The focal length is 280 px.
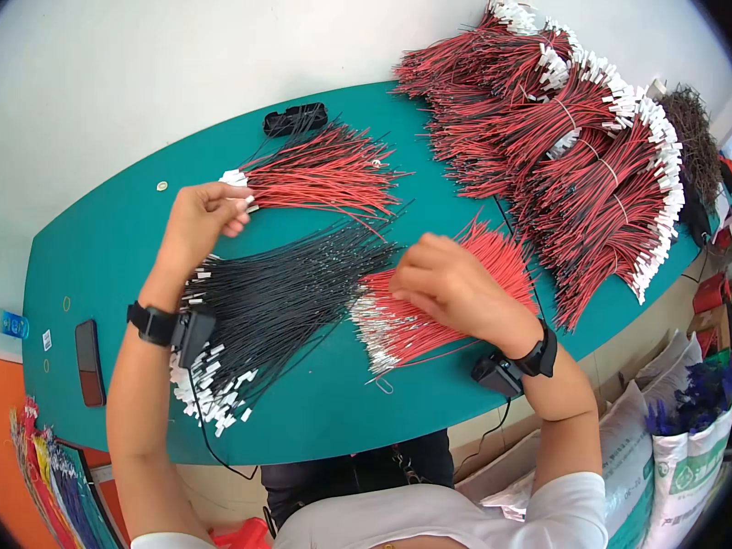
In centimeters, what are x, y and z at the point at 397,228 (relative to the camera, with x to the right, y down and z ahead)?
(4.2, -6.1, 37.0)

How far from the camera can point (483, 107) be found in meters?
0.364

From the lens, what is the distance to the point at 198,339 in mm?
250

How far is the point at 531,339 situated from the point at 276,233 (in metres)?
0.340

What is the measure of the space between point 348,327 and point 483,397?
19.2 cm

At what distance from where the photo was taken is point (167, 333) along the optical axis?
22.4cm

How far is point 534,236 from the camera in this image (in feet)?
1.178

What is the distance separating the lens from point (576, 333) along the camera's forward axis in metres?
0.321

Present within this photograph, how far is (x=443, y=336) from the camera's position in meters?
0.309

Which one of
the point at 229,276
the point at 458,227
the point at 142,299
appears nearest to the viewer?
the point at 142,299

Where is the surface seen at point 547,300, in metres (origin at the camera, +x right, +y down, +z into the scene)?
(0.256, 0.037, 0.335)

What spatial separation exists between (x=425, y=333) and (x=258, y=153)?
351mm

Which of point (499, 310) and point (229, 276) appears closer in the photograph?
point (499, 310)

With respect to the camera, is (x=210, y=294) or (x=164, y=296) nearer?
(x=164, y=296)

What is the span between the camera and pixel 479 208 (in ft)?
1.255

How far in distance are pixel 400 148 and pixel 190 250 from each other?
340mm

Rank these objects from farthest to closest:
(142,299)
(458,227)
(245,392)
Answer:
(458,227) → (245,392) → (142,299)

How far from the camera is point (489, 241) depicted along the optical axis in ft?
1.181

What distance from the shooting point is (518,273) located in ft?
1.112

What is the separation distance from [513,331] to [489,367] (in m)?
0.052

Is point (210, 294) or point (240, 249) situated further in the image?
point (240, 249)

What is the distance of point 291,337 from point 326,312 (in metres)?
0.051

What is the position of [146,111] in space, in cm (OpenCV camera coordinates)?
(-49.7, -37.3, 41.0)
